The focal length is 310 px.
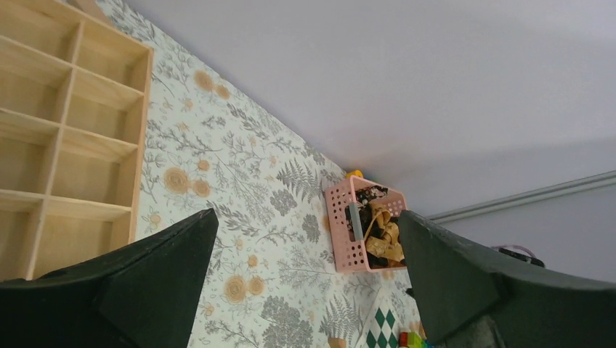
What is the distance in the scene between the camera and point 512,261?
0.086 metres

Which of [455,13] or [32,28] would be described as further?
[455,13]

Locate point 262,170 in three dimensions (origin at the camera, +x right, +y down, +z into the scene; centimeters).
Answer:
(-8.9, -1.3, 59.6)

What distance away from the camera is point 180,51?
0.529 m

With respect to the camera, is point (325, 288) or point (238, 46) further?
point (325, 288)

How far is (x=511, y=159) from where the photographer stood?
31.16 inches

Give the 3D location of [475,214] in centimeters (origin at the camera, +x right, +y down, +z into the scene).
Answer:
(54.0, 12.0, 101.1)

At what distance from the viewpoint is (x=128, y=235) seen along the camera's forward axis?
32.4cm

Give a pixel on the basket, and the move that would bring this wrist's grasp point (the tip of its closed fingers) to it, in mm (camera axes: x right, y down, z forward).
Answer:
[341, 235], offset (72, 108, 532)

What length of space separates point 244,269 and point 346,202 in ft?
0.931

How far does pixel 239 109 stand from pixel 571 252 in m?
0.926

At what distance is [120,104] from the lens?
0.400 metres

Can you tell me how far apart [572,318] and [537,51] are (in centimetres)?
62.8

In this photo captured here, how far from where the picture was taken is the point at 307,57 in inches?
21.71

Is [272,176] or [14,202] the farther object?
[272,176]

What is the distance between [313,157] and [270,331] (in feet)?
1.294

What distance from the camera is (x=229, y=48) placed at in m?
0.541

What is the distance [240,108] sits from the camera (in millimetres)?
600
